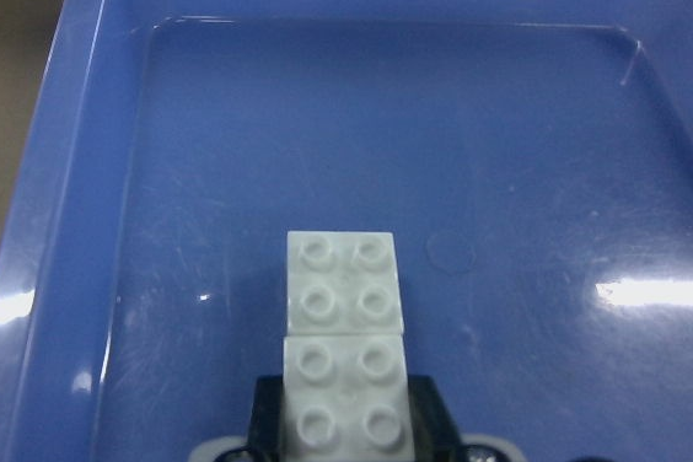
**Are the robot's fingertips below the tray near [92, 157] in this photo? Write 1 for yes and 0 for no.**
1

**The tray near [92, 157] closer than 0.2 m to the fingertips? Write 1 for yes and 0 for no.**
1

